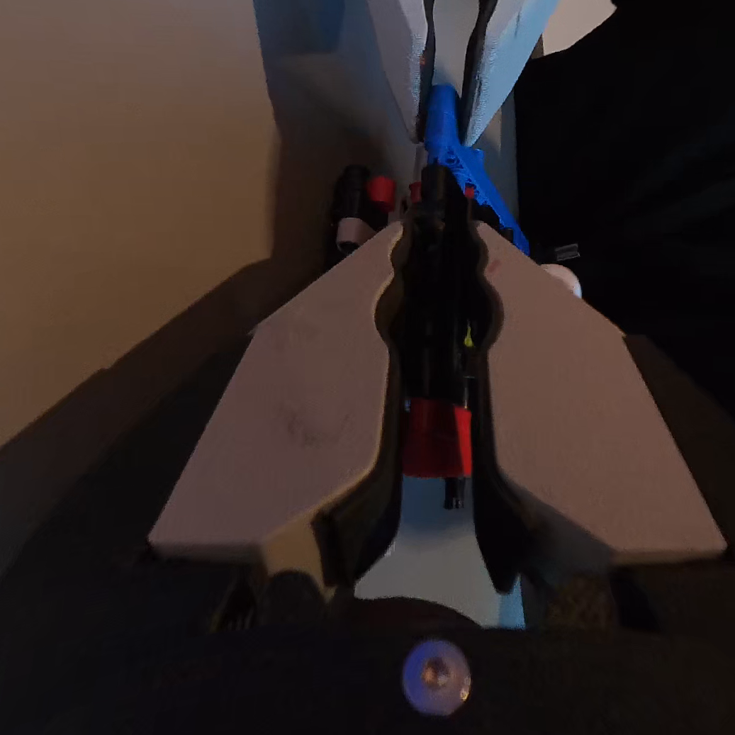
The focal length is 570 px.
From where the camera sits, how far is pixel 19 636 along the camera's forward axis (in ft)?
0.217

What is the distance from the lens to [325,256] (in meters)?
0.174

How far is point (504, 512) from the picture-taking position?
2.85 inches

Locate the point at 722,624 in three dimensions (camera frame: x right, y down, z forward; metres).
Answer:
(0.036, 0.025, 0.058)

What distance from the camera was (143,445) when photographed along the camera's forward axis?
8.3cm

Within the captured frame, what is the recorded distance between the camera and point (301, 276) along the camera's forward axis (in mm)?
164

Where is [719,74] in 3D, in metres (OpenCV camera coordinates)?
(0.200, -0.167, 0.279)

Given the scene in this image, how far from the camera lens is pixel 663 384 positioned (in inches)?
3.22

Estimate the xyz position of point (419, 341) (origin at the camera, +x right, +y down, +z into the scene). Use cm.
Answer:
(1.2, -0.7, 12.7)

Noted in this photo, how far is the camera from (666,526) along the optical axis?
0.066 meters

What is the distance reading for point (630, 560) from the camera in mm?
64

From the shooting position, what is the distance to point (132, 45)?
0.365 feet
